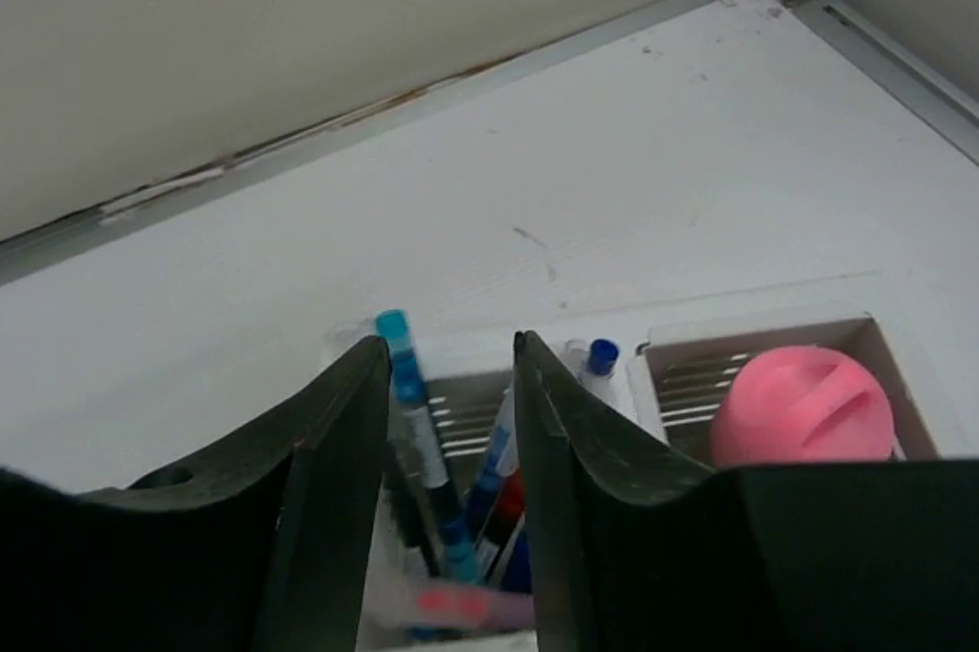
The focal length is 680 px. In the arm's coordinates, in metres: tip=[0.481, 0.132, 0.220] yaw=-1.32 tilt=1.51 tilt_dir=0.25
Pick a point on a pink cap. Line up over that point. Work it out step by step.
Pink cap: pixel (802, 401)
Spot straight below the gripper: (487, 470)
Offset right in the picture ≈ 0.086 m
Offset up in the picture ≈ 0.001 m
Picture right, in the arm's axes = (cos(yaw), sin(yaw)) = (cos(-1.32), sin(-1.32)) = (0.248, -0.969)
Picture up, in the arm's axes = (-sin(yaw), cos(yaw)) = (0.969, 0.248)
Move = offset right × picture right + offset up × picture up = 0.086 × (0.248, -0.969) + 0.001 × (0.969, 0.248) = (0.022, -0.083) m
New position = tip + move = (0.481, 0.132) + (0.022, -0.083) = (0.503, 0.049) m
Length of the move = √(0.022² + (-0.083)²) = 0.086 m
Already lined up (within 0.02 m)? 0.086 ≥ 0.02, so no
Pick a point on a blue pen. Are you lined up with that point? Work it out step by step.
Blue pen: pixel (408, 384)
Spot straight below the gripper: (487, 470)
Offset right in the picture ≈ -0.018 m
Offset up in the picture ≈ 0.014 m
Picture right, in the arm's axes = (cos(yaw), sin(yaw)) = (cos(-1.32), sin(-1.32)) = (0.248, -0.969)
Picture up, in the arm's axes = (-sin(yaw), cos(yaw)) = (0.969, 0.248)
Move = offset right × picture right + offset up × picture up = -0.018 × (0.248, -0.969) + 0.014 × (0.969, 0.248) = (0.009, 0.021) m
New position = tip + move = (0.481, 0.132) + (0.009, 0.021) = (0.490, 0.153) m
Length of the move = √(0.009² + 0.021²) = 0.023 m
Lined up (within 0.02 m)? 0.023 ≥ 0.02, so no
